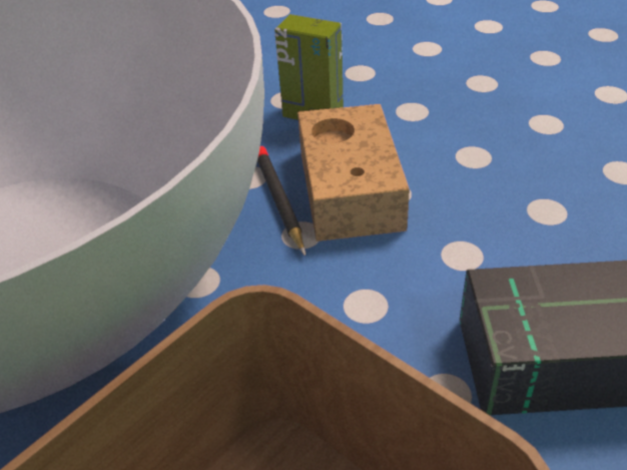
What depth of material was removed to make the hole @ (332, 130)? 0.8 cm.
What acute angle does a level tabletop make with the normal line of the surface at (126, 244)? 2 deg.
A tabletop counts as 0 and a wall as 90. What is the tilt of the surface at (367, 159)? 0 deg.
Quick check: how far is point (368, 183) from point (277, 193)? 5.3 cm.
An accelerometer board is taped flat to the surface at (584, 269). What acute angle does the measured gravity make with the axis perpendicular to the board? 0 deg.
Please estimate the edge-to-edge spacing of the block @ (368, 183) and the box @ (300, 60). 2.0 cm.
